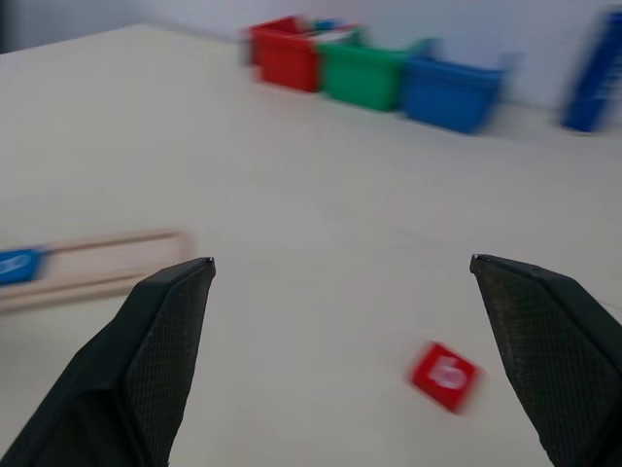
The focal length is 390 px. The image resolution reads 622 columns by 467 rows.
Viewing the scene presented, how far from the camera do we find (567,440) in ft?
0.222

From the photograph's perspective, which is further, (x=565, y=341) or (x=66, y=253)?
(x=66, y=253)

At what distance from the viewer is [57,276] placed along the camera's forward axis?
266 mm

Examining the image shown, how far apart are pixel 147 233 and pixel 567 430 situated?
11.79 inches

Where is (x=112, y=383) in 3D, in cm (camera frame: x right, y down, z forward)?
(-2.8, 2.2, 5.6)

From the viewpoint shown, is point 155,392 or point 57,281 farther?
point 57,281

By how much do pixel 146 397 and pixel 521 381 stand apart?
0.075 metres

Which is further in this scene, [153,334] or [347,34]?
[347,34]

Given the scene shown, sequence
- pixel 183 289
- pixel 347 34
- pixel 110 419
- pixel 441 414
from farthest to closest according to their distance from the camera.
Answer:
pixel 347 34, pixel 441 414, pixel 183 289, pixel 110 419

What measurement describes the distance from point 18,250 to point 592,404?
1.118 ft

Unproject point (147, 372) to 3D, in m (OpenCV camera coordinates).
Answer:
(-0.026, 0.023, 0.063)

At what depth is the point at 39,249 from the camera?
0.286 m

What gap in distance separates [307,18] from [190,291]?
31.12 inches

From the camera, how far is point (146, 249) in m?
0.294

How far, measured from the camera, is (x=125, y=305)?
7.1 centimetres

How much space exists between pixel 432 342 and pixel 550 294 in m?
0.184

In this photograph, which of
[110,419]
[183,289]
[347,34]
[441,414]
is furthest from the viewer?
[347,34]

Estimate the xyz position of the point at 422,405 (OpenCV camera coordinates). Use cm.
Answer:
(6.6, 9.7, 21.5)

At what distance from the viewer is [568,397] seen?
68 millimetres

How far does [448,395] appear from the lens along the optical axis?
0.712ft

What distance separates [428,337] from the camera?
0.249m

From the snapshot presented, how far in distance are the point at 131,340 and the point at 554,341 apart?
75 mm

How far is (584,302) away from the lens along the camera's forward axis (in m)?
0.070
